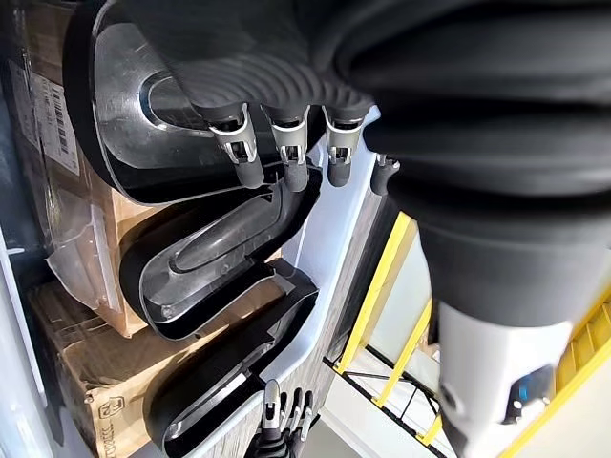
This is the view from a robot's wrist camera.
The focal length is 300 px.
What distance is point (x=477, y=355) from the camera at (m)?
~0.064 m
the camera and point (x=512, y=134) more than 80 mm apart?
No
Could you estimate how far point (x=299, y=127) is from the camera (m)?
~0.135 m
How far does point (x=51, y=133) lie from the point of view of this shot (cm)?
~26.7 cm
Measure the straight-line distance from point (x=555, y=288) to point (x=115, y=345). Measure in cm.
~38.8 cm
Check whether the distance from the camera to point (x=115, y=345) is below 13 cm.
No
